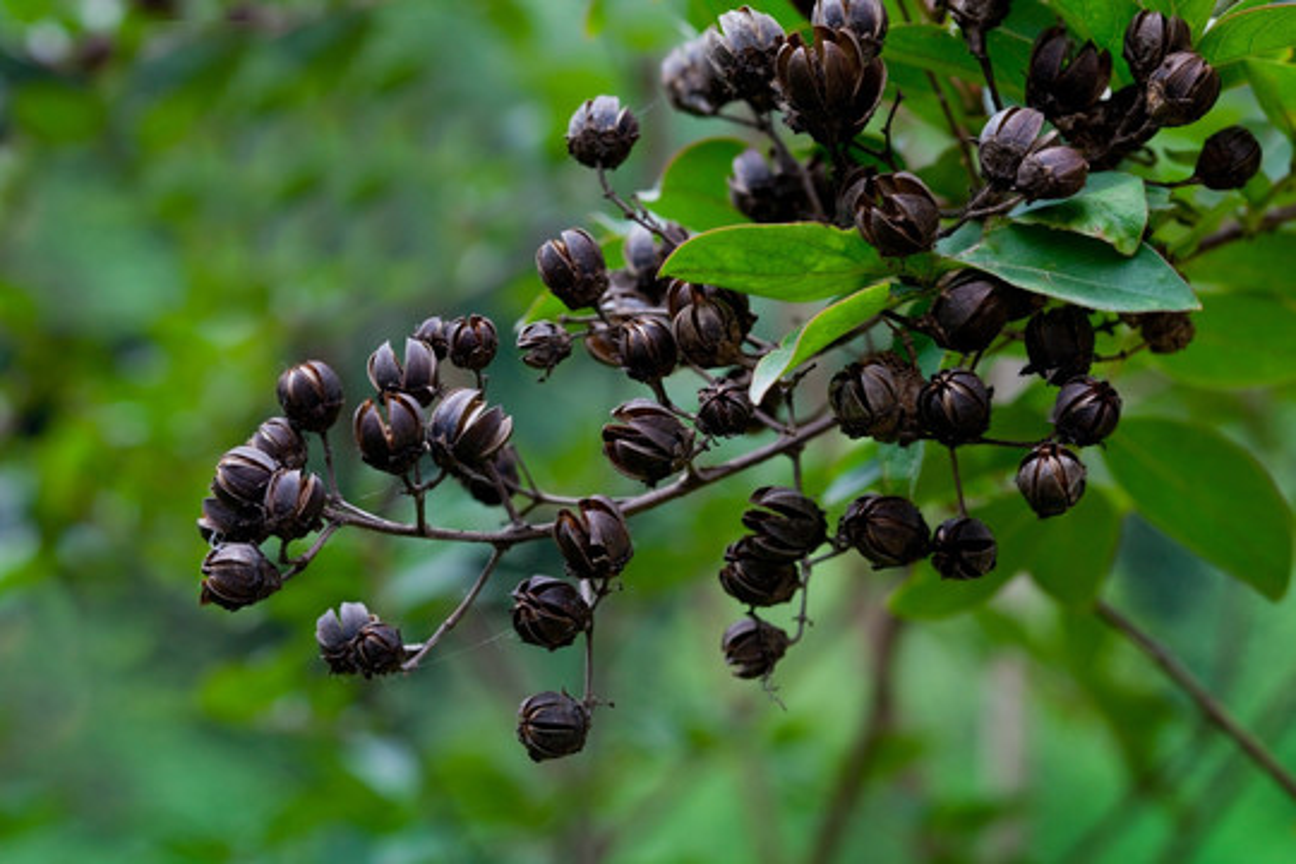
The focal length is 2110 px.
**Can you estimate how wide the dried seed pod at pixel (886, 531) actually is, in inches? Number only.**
0.3

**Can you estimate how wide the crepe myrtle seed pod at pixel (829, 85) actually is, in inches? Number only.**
0.5

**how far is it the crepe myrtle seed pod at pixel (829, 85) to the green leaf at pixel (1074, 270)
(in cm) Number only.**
3.3

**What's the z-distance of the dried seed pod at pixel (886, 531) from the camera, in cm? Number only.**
23.1

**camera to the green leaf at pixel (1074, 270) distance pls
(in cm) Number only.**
22.2

